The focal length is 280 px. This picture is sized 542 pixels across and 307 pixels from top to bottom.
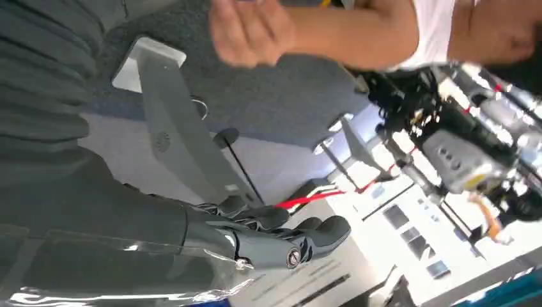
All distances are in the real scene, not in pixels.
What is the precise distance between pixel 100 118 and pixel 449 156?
1917mm

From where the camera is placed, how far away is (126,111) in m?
1.556

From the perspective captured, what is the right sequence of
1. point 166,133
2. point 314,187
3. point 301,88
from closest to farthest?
point 166,133 → point 301,88 → point 314,187

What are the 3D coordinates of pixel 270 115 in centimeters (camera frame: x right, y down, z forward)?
(-1.3, -36.3, 251.3)

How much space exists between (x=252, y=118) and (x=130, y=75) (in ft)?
3.793

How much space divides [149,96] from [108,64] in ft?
0.873

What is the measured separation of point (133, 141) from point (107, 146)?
0.148 metres

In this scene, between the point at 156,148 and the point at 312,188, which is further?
the point at 312,188

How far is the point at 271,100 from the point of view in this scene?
2.349 metres

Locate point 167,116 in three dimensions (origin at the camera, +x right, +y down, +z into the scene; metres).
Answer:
(-0.448, -0.169, 1.185)

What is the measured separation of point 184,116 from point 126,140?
0.713 meters

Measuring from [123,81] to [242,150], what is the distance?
4.812ft

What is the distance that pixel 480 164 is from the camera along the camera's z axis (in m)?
1.405

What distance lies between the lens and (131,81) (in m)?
1.394

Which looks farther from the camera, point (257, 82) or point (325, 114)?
point (325, 114)

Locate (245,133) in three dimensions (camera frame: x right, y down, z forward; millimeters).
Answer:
(-239, -195, 2516)

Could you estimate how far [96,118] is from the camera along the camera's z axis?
147.7cm

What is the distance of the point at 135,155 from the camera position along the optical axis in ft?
6.150

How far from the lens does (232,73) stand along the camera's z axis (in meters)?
1.831

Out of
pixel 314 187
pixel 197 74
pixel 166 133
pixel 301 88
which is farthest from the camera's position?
pixel 314 187

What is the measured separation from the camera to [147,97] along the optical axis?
4.150 ft

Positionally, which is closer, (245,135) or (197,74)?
(197,74)

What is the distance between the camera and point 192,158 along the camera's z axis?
112.9 cm
